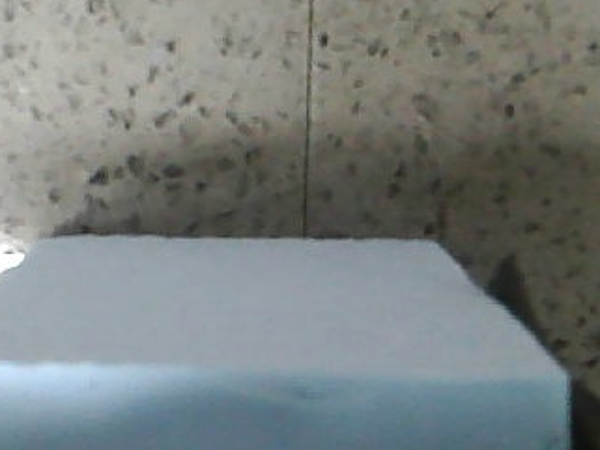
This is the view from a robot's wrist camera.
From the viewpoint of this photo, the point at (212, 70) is 14 cm away.
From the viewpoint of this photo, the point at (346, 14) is 14 cm away.
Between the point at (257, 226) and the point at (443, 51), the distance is 4 cm.
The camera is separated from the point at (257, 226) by 14 cm.
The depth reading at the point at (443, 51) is 14 cm.
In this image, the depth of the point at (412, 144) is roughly 14 cm.
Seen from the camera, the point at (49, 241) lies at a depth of 13 cm.
